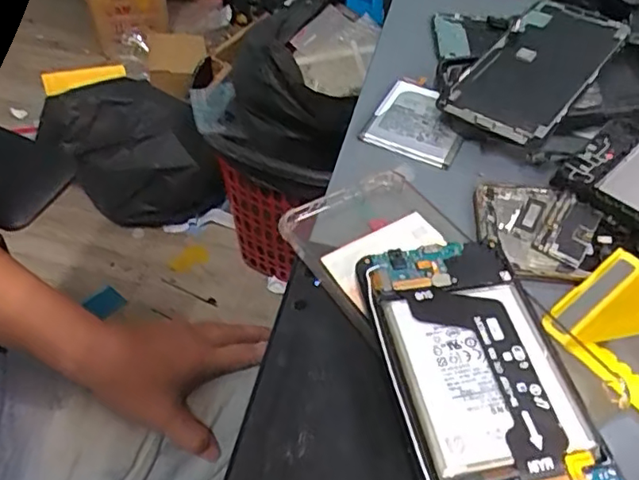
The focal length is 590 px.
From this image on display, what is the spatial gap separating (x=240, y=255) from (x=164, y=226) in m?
0.187

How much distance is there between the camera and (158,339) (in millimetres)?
515

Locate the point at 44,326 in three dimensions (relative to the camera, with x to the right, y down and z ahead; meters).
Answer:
(-0.218, 0.068, 0.466)

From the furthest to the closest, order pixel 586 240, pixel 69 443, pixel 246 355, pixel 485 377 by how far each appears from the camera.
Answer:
pixel 246 355
pixel 69 443
pixel 586 240
pixel 485 377

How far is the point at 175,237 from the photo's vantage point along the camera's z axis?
50.05 inches

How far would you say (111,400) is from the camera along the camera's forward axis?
1.565 feet

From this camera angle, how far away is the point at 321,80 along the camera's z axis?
0.846 metres

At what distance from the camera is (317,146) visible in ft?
2.807

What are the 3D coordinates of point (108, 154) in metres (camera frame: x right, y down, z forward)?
(-0.428, -0.173, 1.191)

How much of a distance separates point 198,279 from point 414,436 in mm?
1017

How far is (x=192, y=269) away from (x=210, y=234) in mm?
94

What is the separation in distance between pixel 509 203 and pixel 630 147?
8.6cm

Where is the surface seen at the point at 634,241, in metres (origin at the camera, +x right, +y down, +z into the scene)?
(0.177, 0.001, 0.330)

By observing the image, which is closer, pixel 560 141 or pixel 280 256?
pixel 560 141

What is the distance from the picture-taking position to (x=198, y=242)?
126.6 cm

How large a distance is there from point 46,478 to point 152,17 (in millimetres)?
1452

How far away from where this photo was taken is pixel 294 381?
0.256 m

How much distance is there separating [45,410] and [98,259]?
771mm

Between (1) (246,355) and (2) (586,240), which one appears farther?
(1) (246,355)

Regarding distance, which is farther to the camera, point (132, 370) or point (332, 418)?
point (132, 370)

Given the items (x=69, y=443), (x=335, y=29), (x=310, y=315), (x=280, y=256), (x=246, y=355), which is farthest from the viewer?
(x=280, y=256)

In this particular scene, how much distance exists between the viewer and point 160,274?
3.925ft

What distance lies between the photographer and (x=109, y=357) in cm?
47.8
